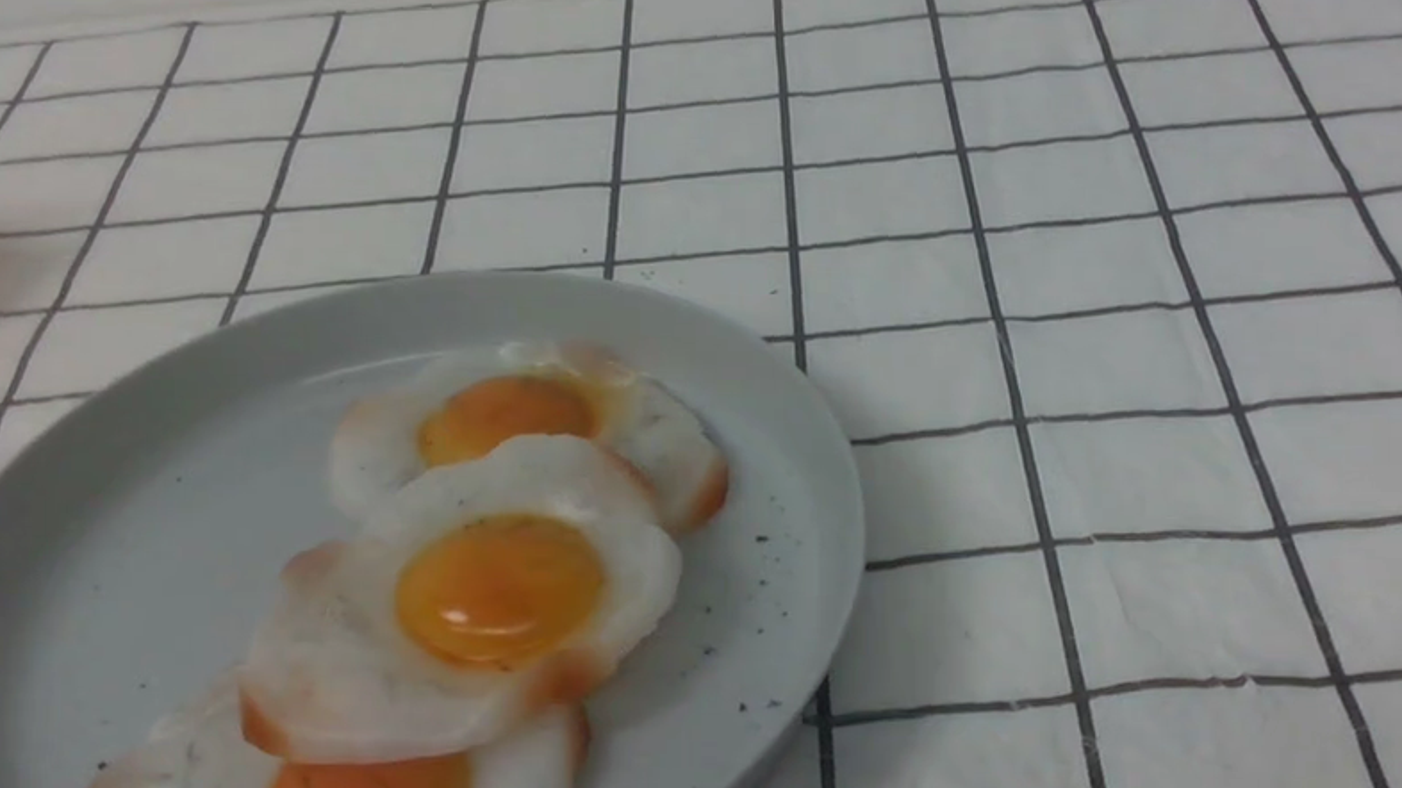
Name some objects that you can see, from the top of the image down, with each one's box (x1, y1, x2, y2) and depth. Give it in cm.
1. fried egg: [328, 342, 730, 535]; 35.8 cm
2. fried egg: [237, 435, 681, 763]; 30.2 cm

